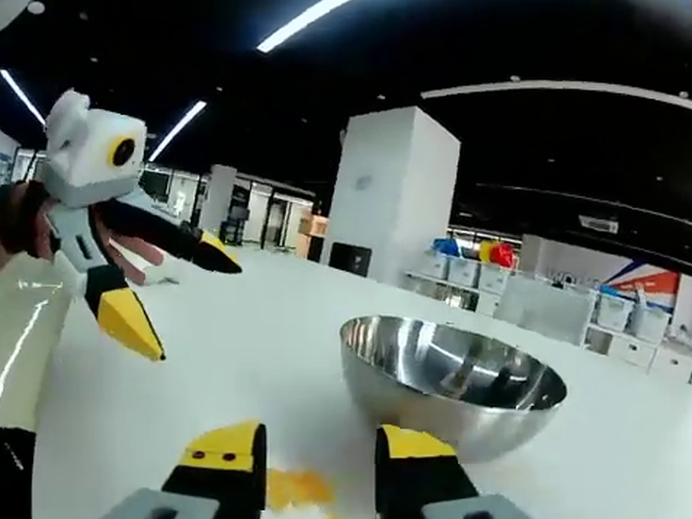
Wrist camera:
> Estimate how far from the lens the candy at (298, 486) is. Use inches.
6.2 inches
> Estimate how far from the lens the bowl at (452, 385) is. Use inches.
10.4 inches
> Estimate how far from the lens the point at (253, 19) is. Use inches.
80.0 inches
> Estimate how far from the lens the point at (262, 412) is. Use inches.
9.4 inches
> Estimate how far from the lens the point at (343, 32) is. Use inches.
84.9 inches
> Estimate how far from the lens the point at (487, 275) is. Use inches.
89.4 inches
